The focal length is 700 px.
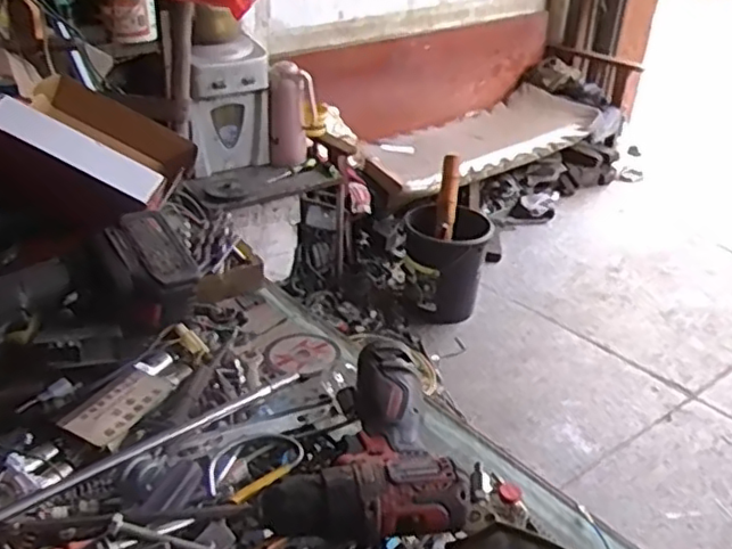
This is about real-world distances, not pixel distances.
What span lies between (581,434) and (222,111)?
4.991ft

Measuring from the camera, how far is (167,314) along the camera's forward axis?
2.239 feet

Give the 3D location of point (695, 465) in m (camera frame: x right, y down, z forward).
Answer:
(0.946, 0.550, 2.089)

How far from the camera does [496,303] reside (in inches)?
109.03

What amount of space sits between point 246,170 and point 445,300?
2.786ft

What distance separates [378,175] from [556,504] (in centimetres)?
216.8

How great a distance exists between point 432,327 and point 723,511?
1066 millimetres

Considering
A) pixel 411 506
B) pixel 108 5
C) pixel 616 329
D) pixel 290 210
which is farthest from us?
pixel 616 329

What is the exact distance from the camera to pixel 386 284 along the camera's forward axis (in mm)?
2748

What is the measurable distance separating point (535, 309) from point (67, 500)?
2433 millimetres

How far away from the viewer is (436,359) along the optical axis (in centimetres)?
240.2

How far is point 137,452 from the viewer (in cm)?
53.9

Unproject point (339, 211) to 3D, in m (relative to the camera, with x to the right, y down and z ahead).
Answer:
(-0.091, -0.219, 2.432)

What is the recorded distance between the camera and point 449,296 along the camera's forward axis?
2.563m

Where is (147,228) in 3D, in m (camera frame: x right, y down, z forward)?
(-0.223, -0.047, 0.706)

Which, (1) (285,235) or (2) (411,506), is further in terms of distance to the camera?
(1) (285,235)

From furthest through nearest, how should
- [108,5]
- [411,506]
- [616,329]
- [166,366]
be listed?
[616,329], [108,5], [166,366], [411,506]

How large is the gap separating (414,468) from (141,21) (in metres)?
1.766

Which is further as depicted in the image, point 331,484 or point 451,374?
point 451,374

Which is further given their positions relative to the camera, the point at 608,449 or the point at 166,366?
the point at 608,449

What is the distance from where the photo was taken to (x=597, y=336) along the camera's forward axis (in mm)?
2642

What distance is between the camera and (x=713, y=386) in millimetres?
2440

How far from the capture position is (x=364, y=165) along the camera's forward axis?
8.871ft
